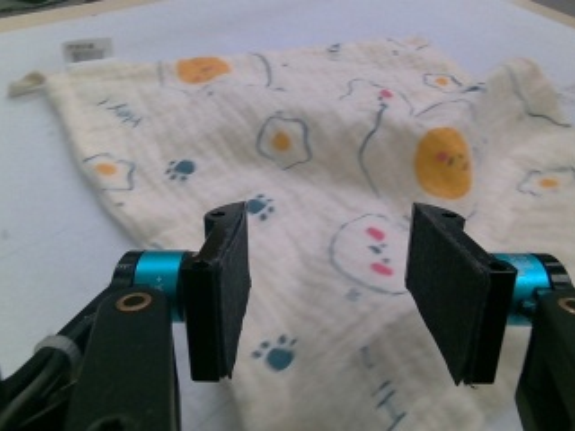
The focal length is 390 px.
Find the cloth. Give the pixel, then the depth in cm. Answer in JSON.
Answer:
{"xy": [342, 169], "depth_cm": 20.8}

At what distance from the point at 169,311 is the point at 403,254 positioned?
13.9 centimetres

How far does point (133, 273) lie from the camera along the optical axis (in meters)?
0.08

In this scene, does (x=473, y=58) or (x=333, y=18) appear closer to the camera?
(x=473, y=58)

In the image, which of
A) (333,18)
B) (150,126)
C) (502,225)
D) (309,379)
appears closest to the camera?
(309,379)

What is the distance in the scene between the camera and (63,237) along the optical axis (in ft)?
0.57

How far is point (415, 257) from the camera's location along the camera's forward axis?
0.10 m

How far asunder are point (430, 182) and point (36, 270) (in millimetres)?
183

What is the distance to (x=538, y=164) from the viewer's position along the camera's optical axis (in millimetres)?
239

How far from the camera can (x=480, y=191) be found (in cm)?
21.4

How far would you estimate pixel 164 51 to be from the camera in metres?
0.29

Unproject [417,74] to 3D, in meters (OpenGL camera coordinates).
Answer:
(0.102, 0.110, -0.303)

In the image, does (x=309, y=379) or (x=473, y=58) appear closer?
(x=309, y=379)

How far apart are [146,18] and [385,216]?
0.864 feet

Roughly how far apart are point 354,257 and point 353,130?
2.62 inches

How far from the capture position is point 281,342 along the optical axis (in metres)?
0.15

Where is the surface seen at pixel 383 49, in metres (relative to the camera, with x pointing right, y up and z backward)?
(0.080, 0.139, -0.324)

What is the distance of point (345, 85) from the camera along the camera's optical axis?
28.2 centimetres
